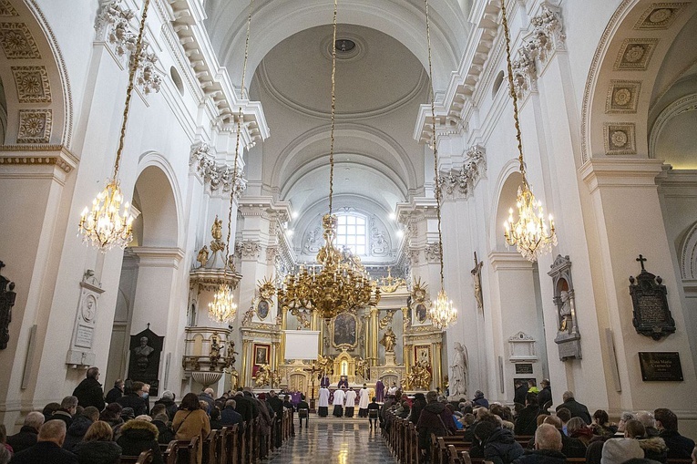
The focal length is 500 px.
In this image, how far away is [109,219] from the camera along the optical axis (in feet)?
17.9

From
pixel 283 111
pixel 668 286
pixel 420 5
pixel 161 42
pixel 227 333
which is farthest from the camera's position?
pixel 283 111

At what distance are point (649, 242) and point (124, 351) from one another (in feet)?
35.4

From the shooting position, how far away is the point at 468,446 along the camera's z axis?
5.54 m

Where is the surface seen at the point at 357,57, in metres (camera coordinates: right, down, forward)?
(0.38, -7.18, 20.77)

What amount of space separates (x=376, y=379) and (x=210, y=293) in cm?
1386

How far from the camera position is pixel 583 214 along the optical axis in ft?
23.6

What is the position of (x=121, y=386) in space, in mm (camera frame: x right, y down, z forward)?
(-3317, 2252, 7363)

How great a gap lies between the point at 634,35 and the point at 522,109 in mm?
2793

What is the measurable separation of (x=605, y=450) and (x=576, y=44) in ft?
21.4

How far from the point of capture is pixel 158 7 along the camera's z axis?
32.6 ft

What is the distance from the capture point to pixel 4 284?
20.5ft

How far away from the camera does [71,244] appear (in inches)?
276

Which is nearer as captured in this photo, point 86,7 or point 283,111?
point 86,7

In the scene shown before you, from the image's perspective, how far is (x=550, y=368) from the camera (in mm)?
8117

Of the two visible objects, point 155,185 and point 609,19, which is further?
point 155,185

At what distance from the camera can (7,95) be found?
709 cm

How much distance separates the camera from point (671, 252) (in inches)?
340

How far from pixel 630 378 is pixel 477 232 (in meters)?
6.99

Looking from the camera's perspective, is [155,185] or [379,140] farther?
[379,140]

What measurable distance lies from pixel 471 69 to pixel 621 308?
7.59 meters

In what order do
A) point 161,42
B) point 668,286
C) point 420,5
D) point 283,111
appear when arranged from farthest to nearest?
point 283,111 > point 420,5 > point 161,42 > point 668,286

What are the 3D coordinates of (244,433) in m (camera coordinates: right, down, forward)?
(-1.49, 2.89, 7.23)
